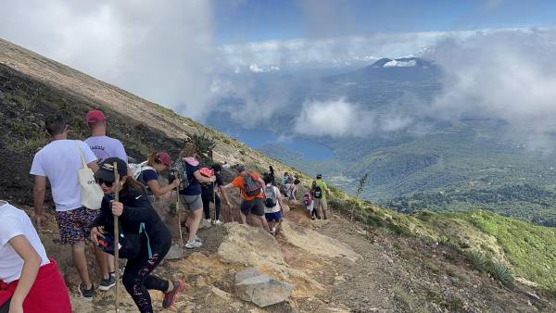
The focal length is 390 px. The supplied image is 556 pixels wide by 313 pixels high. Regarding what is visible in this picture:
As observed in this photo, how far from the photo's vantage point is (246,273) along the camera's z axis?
26.4 ft

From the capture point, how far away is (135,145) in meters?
18.4

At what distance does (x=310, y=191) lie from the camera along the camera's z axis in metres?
17.0

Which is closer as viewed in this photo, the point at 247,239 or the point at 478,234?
the point at 247,239

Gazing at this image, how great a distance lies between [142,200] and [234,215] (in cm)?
827

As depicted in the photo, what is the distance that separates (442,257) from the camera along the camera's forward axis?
1733 centimetres

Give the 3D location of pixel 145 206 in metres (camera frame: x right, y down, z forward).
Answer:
(-1.62, 0.61, 4.77)

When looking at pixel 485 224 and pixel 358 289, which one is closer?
pixel 358 289

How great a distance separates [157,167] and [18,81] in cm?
1715

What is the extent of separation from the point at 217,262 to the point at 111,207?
4.52 meters

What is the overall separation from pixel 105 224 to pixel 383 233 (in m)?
15.5

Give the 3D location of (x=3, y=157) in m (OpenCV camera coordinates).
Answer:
(-7.05, 0.04, 10.06)

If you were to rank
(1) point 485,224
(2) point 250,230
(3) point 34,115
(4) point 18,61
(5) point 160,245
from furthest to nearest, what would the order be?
(1) point 485,224 > (4) point 18,61 > (3) point 34,115 > (2) point 250,230 > (5) point 160,245

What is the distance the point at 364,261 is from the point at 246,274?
5491 millimetres

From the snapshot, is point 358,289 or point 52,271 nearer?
point 52,271

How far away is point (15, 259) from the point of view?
3.28 metres

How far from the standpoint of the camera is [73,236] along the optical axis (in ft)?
18.4

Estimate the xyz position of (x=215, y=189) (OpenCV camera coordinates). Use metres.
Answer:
(-1.79, 0.94, 11.21)

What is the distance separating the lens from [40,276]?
336 cm

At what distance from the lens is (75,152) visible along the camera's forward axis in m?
5.31

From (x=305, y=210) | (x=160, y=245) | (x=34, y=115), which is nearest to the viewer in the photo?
(x=160, y=245)

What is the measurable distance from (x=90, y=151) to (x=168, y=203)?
4831 millimetres

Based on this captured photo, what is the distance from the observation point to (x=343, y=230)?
53.1 ft
